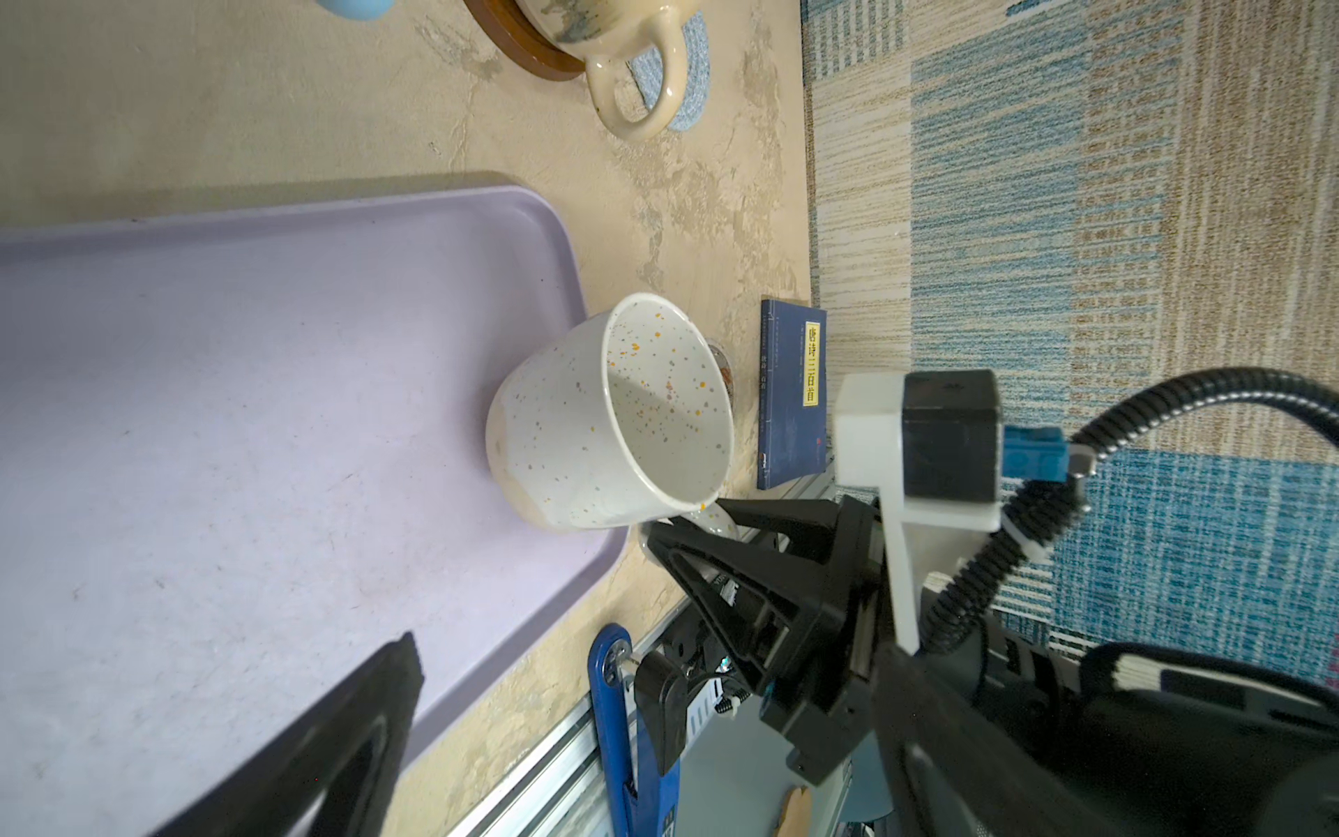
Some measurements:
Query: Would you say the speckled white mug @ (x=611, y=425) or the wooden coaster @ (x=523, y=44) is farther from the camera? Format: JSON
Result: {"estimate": "wooden coaster"}
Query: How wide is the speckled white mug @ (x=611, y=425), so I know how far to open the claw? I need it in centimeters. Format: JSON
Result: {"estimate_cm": 8}
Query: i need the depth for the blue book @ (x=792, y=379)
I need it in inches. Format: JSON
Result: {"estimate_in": 20}
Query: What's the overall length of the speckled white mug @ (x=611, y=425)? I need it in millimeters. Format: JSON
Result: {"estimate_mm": 116}
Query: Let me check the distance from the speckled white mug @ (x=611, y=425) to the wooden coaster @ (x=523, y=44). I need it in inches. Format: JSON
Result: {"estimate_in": 8}
